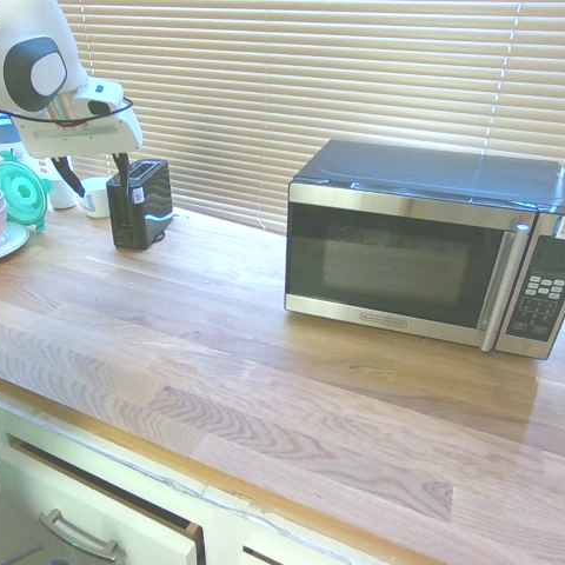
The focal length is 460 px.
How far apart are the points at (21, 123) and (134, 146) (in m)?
0.178
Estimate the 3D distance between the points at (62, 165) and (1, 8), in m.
0.268
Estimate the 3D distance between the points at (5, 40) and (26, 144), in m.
0.226
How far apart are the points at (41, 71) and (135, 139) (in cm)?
18.9
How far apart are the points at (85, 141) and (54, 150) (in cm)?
5.8
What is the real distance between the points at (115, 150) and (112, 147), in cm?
0.7
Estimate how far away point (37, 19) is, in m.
0.608
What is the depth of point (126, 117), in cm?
74.0
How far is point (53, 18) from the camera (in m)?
0.628
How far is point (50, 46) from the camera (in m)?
0.610
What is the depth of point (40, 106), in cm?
62.4
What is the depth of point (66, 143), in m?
0.777
